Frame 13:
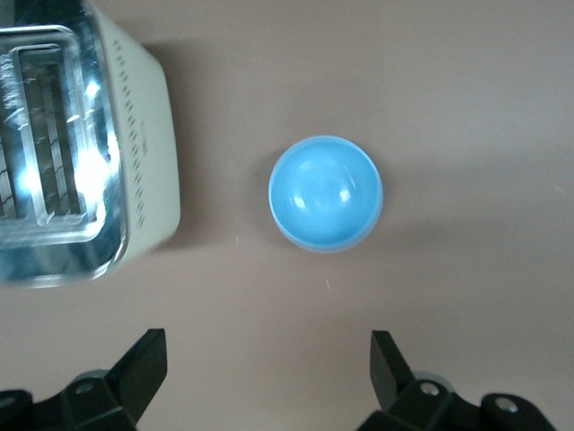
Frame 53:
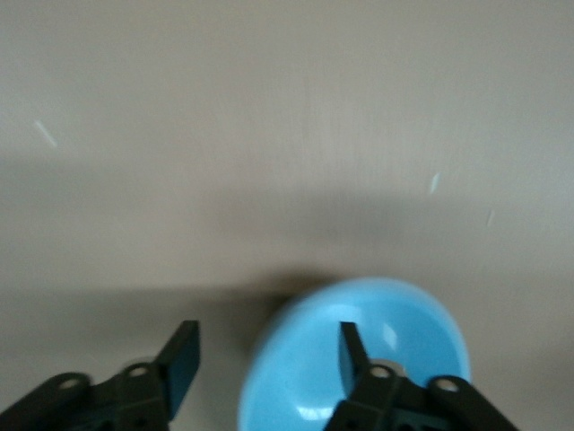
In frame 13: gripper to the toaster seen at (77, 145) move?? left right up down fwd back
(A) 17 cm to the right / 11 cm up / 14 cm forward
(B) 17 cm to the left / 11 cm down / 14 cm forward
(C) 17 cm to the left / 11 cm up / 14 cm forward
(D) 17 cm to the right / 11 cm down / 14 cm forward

C

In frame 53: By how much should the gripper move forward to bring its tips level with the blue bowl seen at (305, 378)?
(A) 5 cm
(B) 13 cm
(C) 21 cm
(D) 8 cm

A

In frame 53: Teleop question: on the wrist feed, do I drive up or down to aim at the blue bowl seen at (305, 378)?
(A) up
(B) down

B

